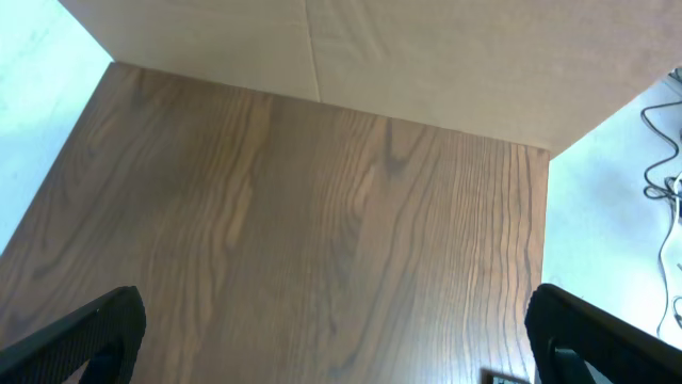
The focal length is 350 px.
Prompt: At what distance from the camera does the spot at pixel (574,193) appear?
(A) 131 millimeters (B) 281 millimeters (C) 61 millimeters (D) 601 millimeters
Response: (D)

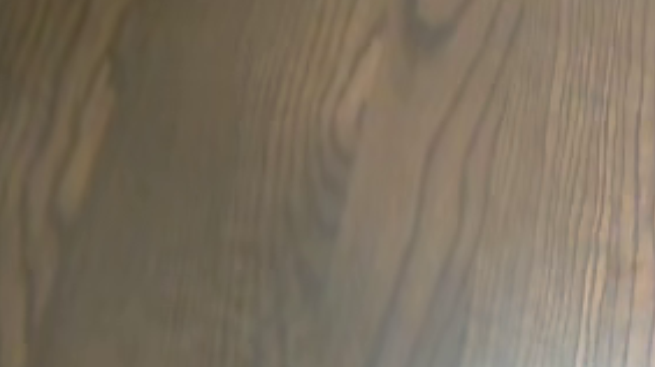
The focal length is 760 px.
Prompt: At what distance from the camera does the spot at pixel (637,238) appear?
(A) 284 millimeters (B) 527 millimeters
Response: (B)

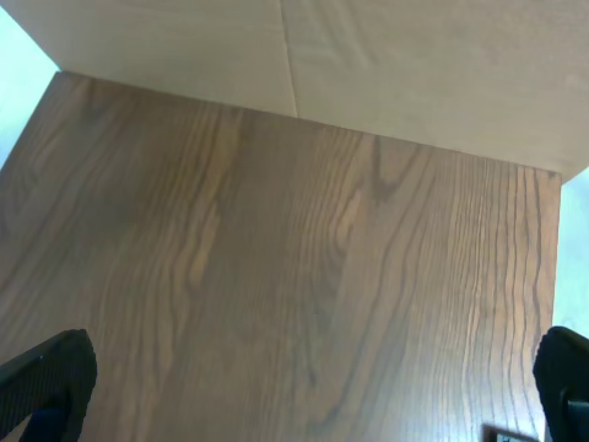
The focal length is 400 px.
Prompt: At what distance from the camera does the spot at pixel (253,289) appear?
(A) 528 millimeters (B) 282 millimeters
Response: (A)

